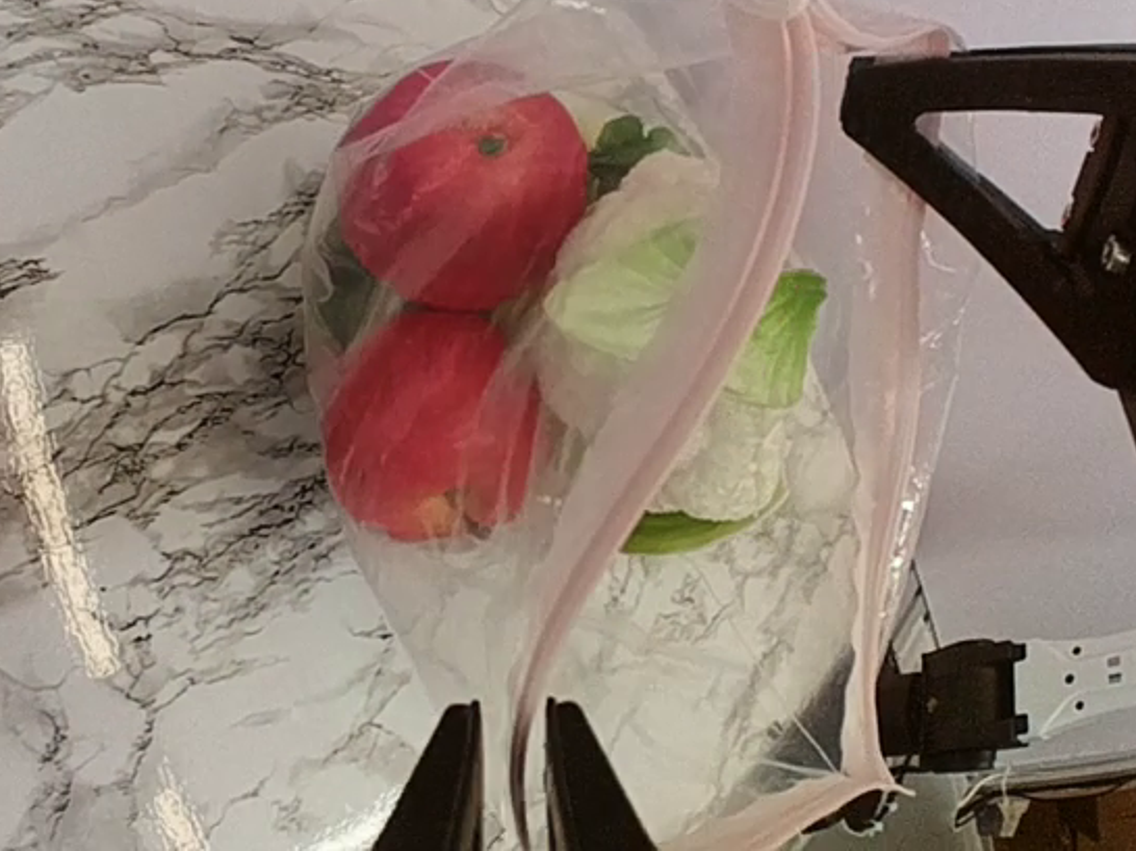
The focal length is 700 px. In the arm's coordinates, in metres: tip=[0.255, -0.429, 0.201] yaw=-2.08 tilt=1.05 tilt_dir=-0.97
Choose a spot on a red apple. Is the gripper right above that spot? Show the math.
Red apple: pixel (460, 215)
Going straight down, the gripper lands at: (211, 695)
Error right in the image ≈ 0.013 m
Error up in the image ≈ 0.123 m
Image right, in the arm's axes = (cos(yaw), sin(yaw)) = (cos(-2.08), sin(-2.08)) = (-0.487, -0.873)
Image up, in the arm's axes = (-sin(yaw), cos(yaw)) = (0.873, -0.487)
Move = error right × image right + error up × image up = 0.013 × (-0.487, -0.873) + 0.123 × (0.873, -0.487) = (0.101, -0.071) m
Target = tip + move = (0.255, -0.429) + (0.101, -0.071) = (0.356, -0.500) m
Length of the move = √(0.101² + (-0.071)²) = 0.123 m
Lined up (within 0.02 m)? 0.123 ≥ 0.02, so no
